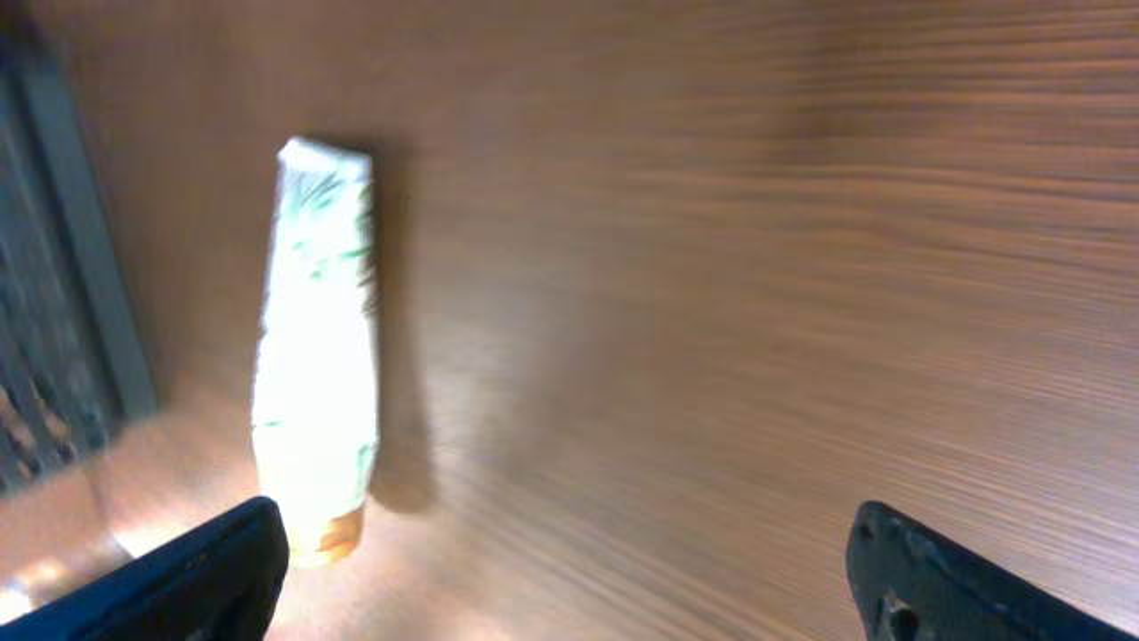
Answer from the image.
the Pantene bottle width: 5.3 centimetres
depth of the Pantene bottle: 27.6 centimetres
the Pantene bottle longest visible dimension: 21.8 centimetres
